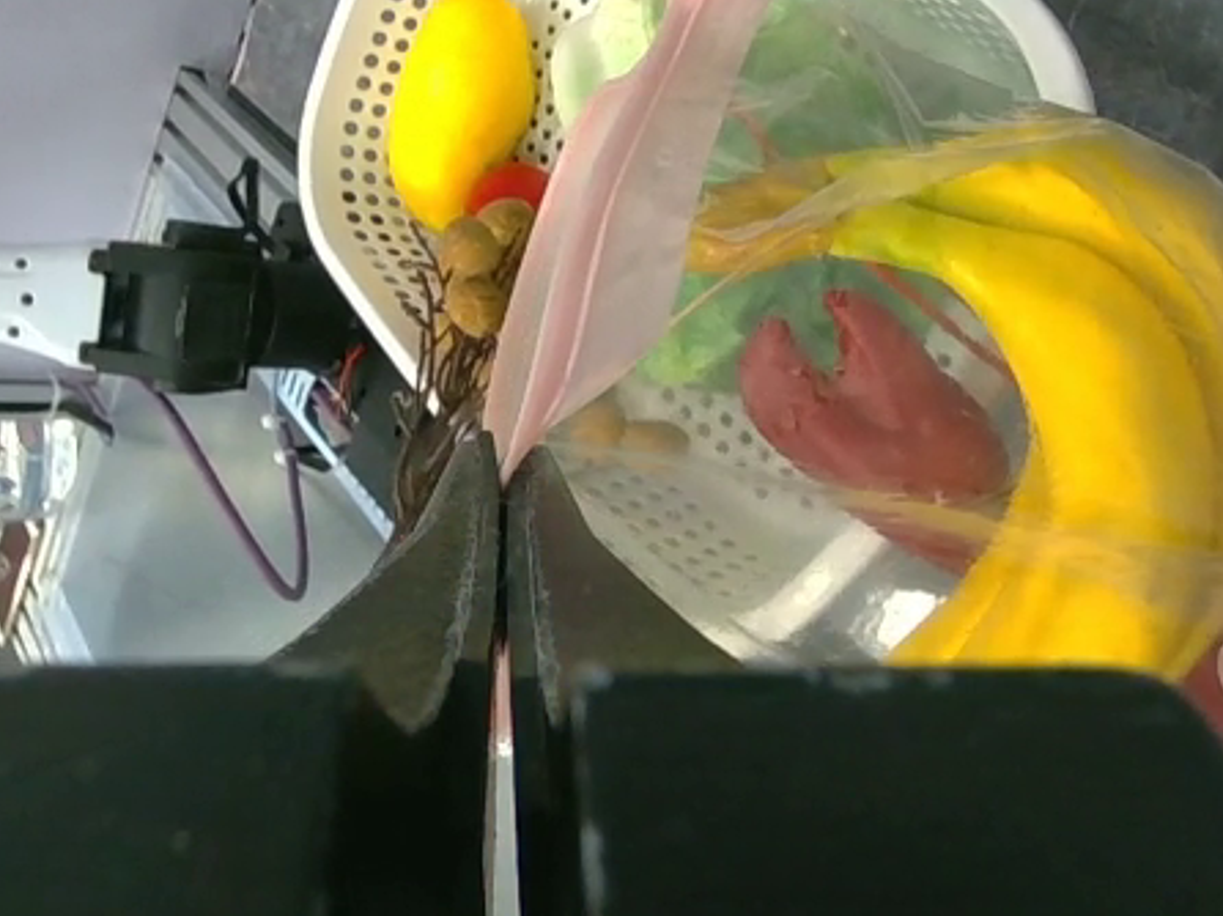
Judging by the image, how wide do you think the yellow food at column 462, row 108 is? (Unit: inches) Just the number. 2.6
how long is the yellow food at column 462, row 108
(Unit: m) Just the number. 0.112
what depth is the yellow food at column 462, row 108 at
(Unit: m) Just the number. 0.502
